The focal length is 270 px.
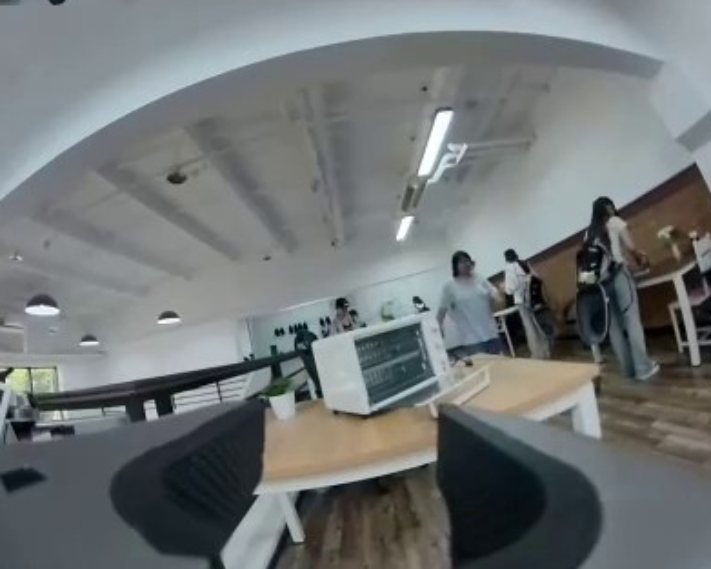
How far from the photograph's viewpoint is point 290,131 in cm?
313.9

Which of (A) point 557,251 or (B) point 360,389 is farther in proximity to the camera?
(A) point 557,251

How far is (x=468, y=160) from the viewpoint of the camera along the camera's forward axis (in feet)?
11.41

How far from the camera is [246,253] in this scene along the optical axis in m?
6.44

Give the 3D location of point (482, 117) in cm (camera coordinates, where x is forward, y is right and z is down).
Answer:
(317.5, 176.5, -227.1)

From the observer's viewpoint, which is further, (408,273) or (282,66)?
(408,273)

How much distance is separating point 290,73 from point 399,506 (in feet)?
7.63

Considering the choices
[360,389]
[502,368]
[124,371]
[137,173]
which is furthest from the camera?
[124,371]

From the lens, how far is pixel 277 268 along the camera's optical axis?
6.49m

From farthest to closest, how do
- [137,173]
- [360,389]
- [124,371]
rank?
[124,371] > [137,173] > [360,389]

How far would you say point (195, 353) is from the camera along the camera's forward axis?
5.95 metres

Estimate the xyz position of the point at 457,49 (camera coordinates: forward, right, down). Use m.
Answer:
(1.044, 0.517, -1.155)

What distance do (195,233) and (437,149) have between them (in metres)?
4.55

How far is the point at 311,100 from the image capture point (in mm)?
2573

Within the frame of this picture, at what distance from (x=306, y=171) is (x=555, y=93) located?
12.032 feet

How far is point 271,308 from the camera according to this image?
6204mm

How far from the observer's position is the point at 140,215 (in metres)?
3.87

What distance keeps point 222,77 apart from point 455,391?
58.94 inches

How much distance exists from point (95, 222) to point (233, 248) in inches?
122.43

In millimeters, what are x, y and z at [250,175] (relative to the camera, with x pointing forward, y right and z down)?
(3810, -1612, -1661)

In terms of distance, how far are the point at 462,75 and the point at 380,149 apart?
1667 millimetres

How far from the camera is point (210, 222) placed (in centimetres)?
494.0

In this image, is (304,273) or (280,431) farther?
(304,273)
